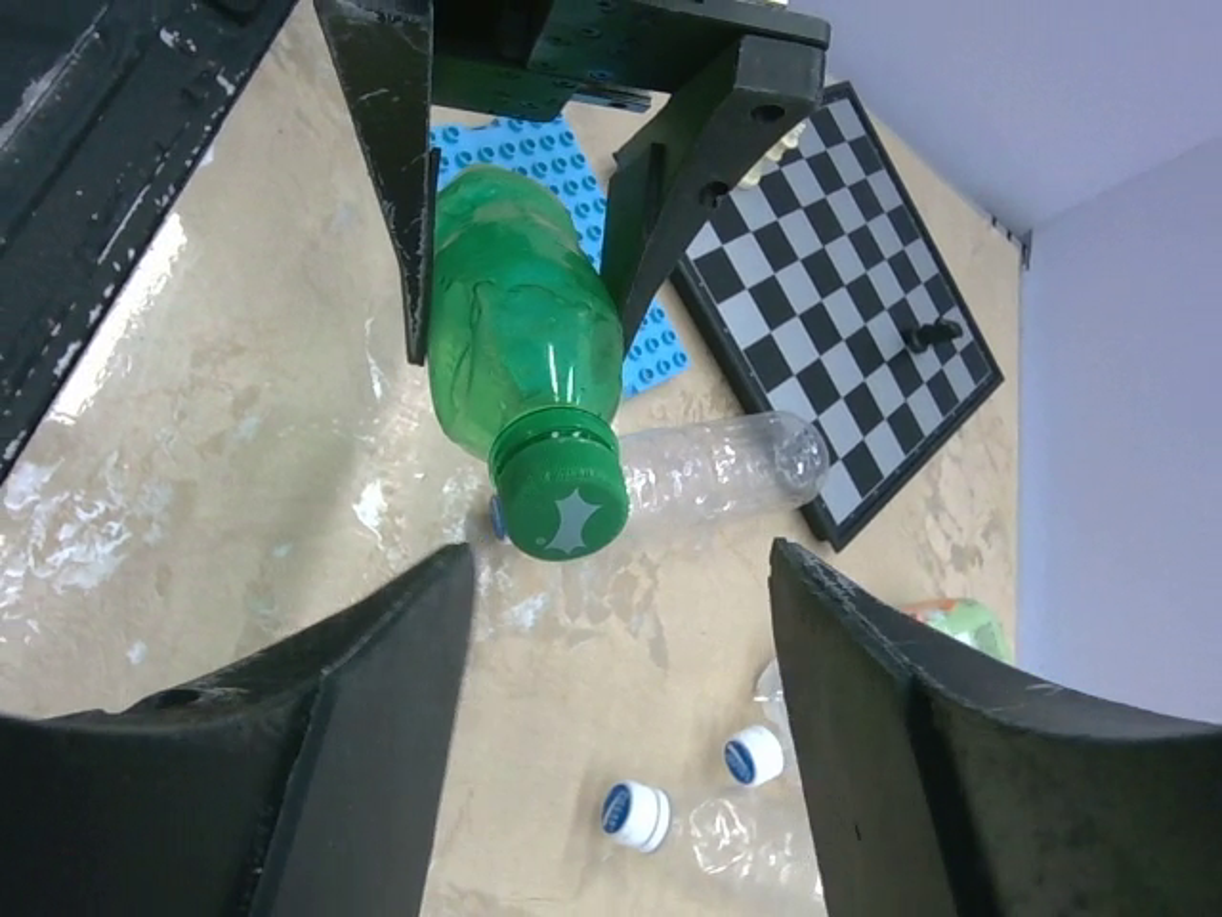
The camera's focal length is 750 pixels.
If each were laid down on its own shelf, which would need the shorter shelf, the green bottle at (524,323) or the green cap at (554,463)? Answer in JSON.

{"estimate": "the green cap"}

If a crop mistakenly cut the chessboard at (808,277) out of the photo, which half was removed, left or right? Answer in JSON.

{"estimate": "right"}

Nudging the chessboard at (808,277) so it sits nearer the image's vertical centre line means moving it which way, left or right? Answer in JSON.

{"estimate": "left"}

